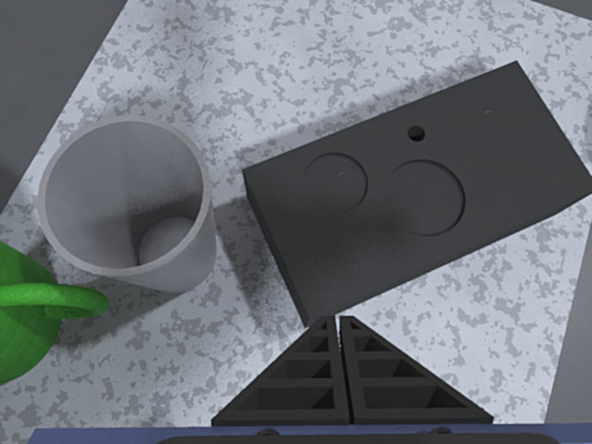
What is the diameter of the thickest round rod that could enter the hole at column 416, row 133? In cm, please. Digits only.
1.0
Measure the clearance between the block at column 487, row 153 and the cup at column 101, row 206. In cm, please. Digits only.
2.4
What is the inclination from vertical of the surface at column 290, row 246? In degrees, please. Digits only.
90
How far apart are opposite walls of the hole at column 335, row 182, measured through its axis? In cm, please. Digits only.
3.6
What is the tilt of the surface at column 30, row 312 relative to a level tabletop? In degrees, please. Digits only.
89
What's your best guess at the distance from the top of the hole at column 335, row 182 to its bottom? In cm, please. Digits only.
0.3
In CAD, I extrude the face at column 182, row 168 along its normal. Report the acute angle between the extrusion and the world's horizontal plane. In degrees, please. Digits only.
6
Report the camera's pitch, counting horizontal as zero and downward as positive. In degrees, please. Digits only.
73
